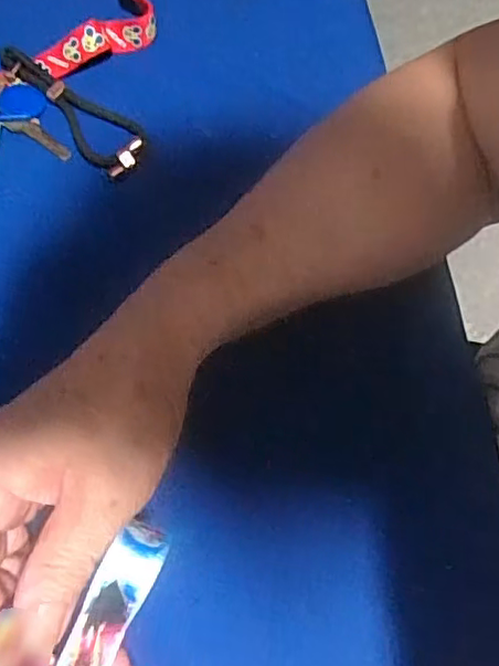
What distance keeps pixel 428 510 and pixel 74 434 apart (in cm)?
18.8

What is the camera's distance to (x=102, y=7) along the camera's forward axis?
431 millimetres

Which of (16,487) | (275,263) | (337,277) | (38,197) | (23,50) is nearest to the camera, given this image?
(16,487)

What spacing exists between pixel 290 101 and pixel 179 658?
41.4 cm

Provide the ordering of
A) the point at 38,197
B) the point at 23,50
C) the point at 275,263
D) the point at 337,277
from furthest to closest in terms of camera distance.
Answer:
the point at 23,50 > the point at 38,197 > the point at 337,277 > the point at 275,263

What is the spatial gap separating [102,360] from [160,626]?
5.16 inches

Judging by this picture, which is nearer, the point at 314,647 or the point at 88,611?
the point at 88,611

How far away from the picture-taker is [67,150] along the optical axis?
39.3cm

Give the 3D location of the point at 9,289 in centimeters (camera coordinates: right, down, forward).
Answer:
(-13.9, -2.5, 36.0)

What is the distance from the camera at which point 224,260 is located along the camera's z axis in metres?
0.278

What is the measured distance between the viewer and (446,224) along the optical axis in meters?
0.337

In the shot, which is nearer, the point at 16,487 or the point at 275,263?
the point at 16,487

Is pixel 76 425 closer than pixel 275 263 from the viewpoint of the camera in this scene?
Yes

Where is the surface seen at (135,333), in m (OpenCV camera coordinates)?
(-0.046, 0.000, 0.257)

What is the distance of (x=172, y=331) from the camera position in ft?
0.861

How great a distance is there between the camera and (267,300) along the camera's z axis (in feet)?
0.977

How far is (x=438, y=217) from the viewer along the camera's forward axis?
0.330 metres

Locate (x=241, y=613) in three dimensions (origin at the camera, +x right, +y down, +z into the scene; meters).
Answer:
(-0.004, 0.128, 0.301)

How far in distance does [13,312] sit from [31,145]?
0.377 feet

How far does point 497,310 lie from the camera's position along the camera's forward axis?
119.0 centimetres

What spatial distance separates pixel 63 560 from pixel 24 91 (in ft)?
1.014

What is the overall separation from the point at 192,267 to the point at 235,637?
0.550 feet

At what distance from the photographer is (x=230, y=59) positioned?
0.505 metres
